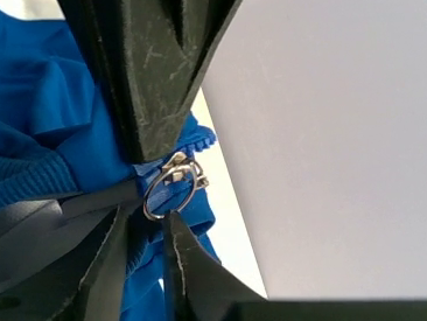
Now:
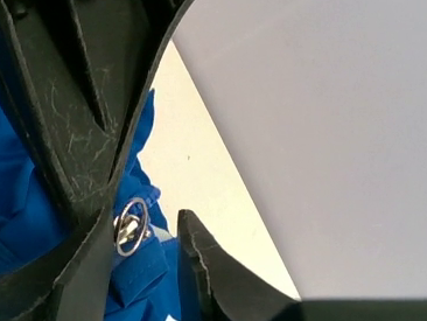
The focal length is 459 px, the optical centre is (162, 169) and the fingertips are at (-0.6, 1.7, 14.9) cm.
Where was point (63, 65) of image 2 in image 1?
out of view
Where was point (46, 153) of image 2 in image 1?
[122, 63]
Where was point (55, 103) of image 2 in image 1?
[136, 8]
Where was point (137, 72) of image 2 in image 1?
out of view
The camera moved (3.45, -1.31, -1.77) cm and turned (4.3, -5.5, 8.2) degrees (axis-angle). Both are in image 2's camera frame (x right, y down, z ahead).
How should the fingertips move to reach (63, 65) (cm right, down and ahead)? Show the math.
Match in image 1: out of view, so can't triangulate
Depth ≈ 14.9 cm
Right of the camera = (x - centre x) · depth / focal length = (63 - 162) · 14.9 / 459 = -3.2 cm
Down from the camera = (y - centre y) · depth / focal length = (65 - 169) · 14.9 / 459 = -3.4 cm
Offset = (right, down, depth) - fingertips = (-3.2, -3.4, 14.9) - (-0.6, 1.7, 14.9) = (-2.6, -5.1, 0.0) cm
Would closing now pinch that exact spot? no
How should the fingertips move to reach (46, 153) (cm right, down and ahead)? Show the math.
Match in image 1: (122, 63)
Lens distortion: small
With the camera's turn undone = (122, 63) rotated by (-4.3, 5.5, -8.2) degrees = (154, 103)
Shift in x = 154 - 46 = 108 px
Pixels from centre = 154 - 162 = -8 px
Depth = (focal length · move right - pixels from centre · move ahead) / shift = (459 · 3.45 - (-8) · (-1.77)) / 108 = (1583.55 - 14.16) / 108 = 1569.39 / 108 = 14.5 cm
Right of the camera = (x - centre x) · depth / focal length = (46 - 162) · 14.5 / 459 = -3.7 cm
Down from the camera = (y - centre y) · depth / focal length = (153 - 169) · 14.5 / 459 = -0.5 cm
Offset = (right, down, depth) - fingertips = (-3.7, -0.5, 14.5) - (-0.6, 1.7, 14.9) = (-3.1, -2.2, -0.4) cm
Would closing now pinch that exact spot? maybe
